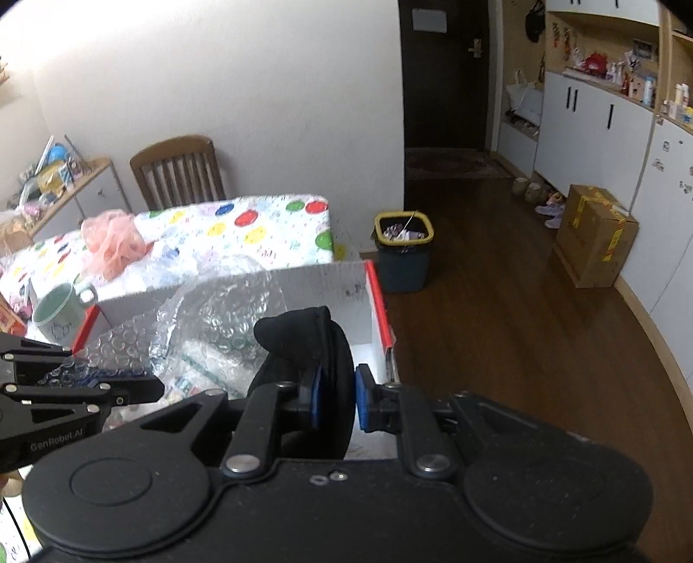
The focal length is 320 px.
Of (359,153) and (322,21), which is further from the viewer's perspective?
(359,153)

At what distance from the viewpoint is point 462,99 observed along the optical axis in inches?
90.50

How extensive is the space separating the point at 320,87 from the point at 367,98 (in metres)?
0.180

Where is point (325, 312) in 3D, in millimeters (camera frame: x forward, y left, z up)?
(149, 7, -8)

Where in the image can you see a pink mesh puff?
[112,243]

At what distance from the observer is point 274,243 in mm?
477

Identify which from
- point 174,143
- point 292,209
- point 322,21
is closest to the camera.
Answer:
point 292,209

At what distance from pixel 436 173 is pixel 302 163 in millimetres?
1441

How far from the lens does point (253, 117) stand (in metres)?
1.067

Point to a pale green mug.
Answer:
[60,311]

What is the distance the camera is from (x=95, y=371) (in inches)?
6.11

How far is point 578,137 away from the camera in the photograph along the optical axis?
135.7 centimetres

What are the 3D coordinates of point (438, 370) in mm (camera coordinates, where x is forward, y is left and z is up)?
(1112, -357, -272)

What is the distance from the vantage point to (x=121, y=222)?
444 millimetres

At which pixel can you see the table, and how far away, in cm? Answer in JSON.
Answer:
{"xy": [259, 224], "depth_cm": 52.1}

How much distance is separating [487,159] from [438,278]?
5.718 ft

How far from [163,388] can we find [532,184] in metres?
2.449

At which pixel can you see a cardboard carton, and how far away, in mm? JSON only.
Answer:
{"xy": [594, 237], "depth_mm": 1126}

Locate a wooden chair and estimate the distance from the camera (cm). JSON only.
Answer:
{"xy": [176, 170], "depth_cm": 117.3}

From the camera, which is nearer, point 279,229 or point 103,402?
point 103,402

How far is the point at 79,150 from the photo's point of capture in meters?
1.023

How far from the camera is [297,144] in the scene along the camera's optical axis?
1.159 metres
